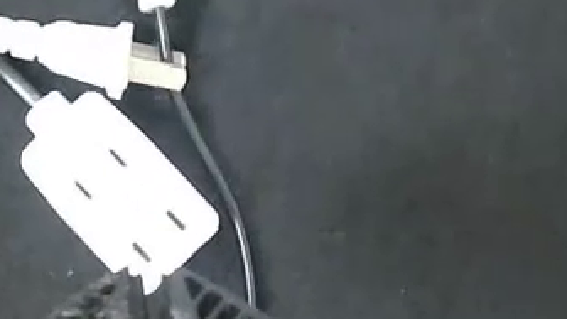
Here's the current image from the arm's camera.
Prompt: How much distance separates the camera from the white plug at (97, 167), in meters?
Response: Its depth is about 0.194 m.

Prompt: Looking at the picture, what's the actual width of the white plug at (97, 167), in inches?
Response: It's about 1.2 in across.

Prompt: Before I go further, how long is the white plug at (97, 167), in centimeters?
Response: Estimated 5.8 cm.

